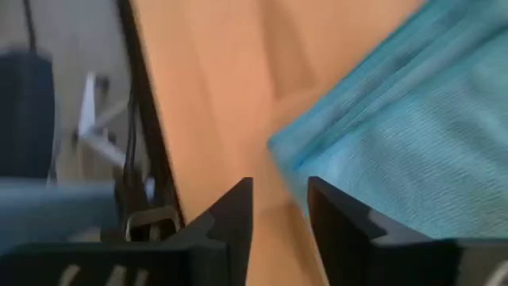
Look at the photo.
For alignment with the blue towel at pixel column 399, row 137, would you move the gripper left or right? Looks like right.
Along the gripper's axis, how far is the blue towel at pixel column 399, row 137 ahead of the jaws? 5.1 centimeters.
